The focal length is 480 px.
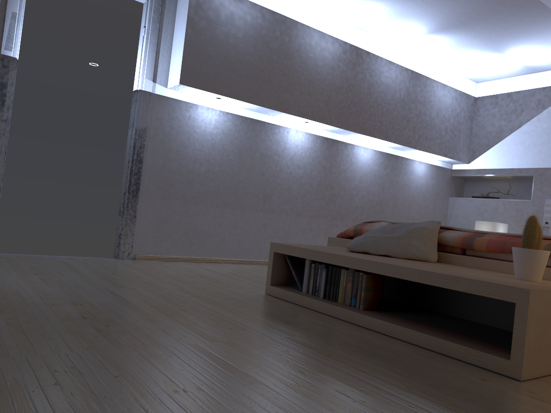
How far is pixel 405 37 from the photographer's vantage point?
4.76 metres

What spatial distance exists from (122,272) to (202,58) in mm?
1772

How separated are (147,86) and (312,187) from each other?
185cm

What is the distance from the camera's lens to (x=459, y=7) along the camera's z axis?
13.2 ft

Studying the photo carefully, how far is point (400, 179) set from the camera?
548cm

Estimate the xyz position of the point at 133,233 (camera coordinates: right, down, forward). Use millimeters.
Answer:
(-1093, 209, 3677)

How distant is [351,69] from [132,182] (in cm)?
239

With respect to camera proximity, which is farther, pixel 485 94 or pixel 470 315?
pixel 485 94

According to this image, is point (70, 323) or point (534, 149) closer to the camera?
point (70, 323)

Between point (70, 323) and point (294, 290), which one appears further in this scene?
point (294, 290)

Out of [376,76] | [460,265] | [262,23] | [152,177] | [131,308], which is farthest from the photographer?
[376,76]

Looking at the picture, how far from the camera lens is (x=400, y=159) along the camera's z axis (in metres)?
5.47

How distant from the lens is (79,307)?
193 centimetres

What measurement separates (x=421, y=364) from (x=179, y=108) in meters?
2.88

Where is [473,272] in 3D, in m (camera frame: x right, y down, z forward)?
(0.86, 0.29, 2.08)

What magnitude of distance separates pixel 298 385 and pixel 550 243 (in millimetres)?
1608

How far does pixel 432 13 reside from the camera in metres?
4.18

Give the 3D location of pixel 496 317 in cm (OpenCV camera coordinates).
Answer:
(103, 51, 222)

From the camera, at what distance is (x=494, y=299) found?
2.24 m

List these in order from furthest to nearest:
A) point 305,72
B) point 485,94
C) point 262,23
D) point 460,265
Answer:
point 485,94
point 305,72
point 262,23
point 460,265

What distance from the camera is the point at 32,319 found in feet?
5.50

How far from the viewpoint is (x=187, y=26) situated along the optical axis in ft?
11.9

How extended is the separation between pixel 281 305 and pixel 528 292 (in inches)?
48.0
